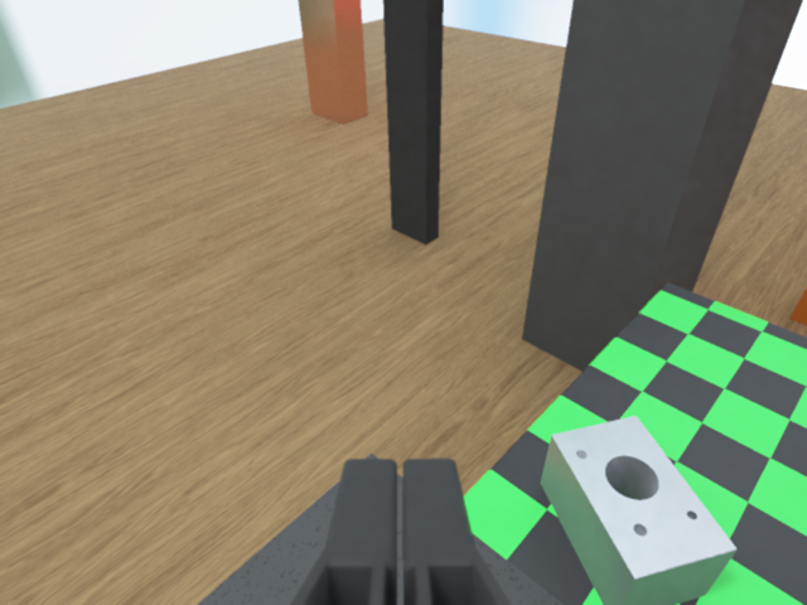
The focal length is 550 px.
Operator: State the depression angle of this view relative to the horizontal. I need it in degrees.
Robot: 38°.
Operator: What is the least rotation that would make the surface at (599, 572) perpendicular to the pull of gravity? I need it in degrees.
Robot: 90°.
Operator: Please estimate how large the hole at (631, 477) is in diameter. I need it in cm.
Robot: 3 centimeters.
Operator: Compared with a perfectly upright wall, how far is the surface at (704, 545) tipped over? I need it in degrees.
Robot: 90°.
